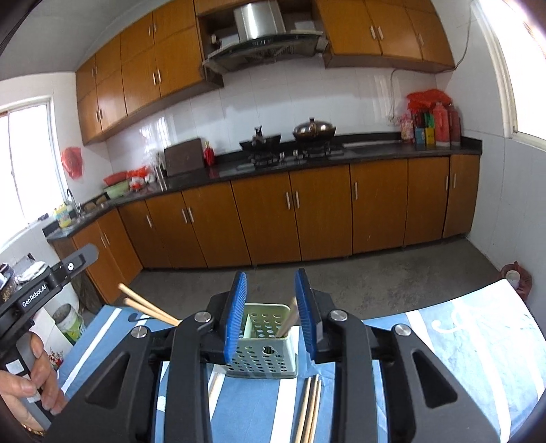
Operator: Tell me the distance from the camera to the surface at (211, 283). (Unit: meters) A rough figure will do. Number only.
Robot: 1.6
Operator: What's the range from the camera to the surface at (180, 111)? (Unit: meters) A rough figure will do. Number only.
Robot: 1.7
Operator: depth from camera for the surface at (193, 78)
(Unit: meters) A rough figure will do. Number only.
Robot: 1.3
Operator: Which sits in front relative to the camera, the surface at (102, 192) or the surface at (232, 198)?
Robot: surface at (232, 198)
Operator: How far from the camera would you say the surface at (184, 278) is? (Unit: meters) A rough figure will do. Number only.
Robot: 1.7
